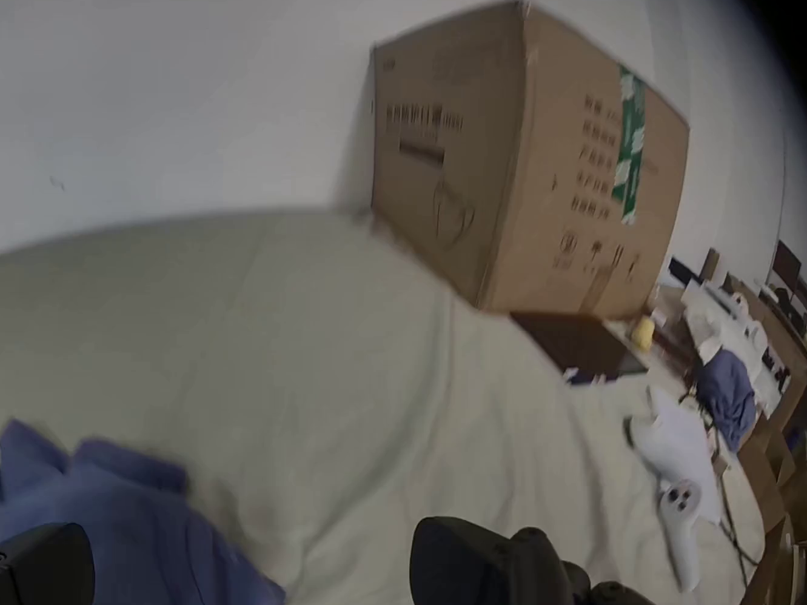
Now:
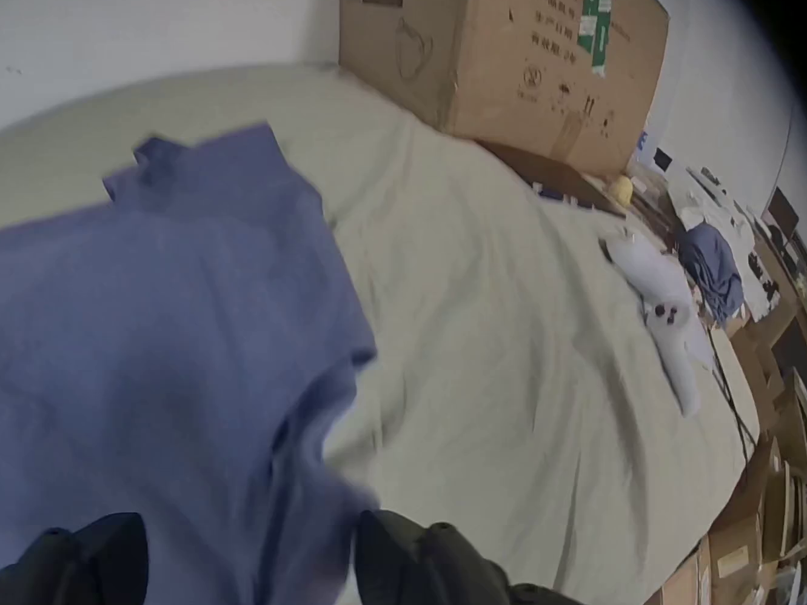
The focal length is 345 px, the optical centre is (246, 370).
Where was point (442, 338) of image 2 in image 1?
hidden
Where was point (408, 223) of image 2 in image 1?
[449, 467]
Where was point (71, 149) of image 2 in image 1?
[111, 309]
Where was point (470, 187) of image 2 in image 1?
[507, 395]
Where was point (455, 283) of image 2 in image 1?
hidden
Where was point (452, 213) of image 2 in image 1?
[489, 442]
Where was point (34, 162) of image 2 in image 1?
[73, 315]
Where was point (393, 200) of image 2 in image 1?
[436, 434]
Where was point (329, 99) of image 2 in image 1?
[368, 268]
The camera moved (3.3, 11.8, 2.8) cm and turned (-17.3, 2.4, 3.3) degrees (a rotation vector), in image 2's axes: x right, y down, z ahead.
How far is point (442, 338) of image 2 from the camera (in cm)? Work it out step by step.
Same point in image 1: hidden, so can't triangulate
Depth ≈ 20.2 cm
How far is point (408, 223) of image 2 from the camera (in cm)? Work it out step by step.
Same point in image 1: (449, 467)
Lens distortion: too large to triangulate
Depth ≈ 26.0 cm
